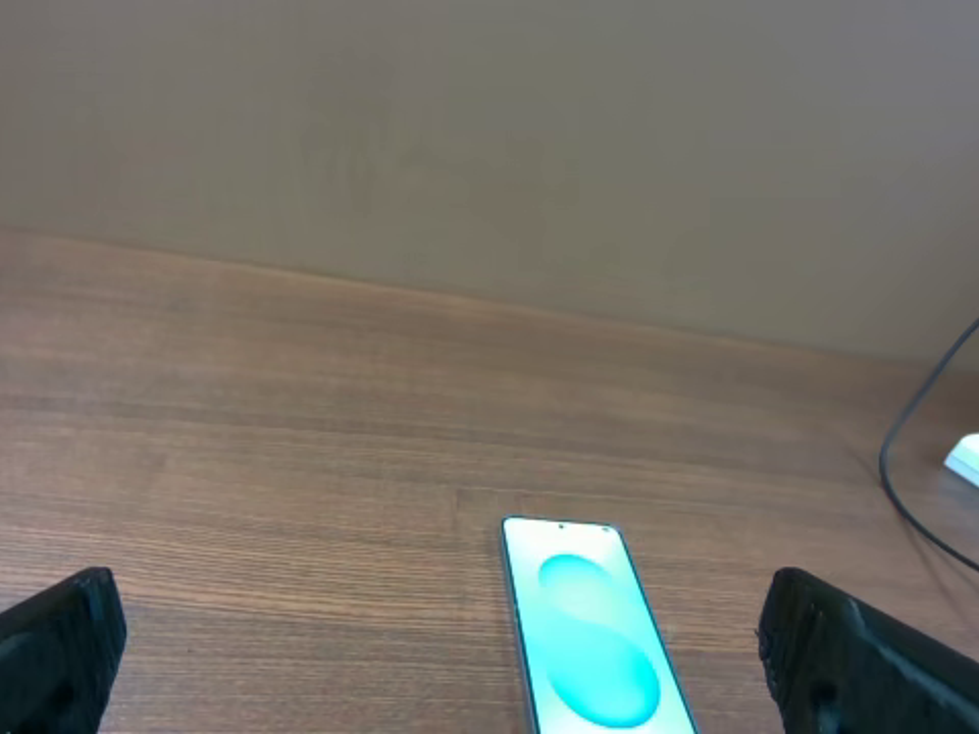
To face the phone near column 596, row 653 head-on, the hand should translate seven centimetres to the right and seventeen centimetres down.
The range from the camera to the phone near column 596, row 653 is twenty-nine centimetres.
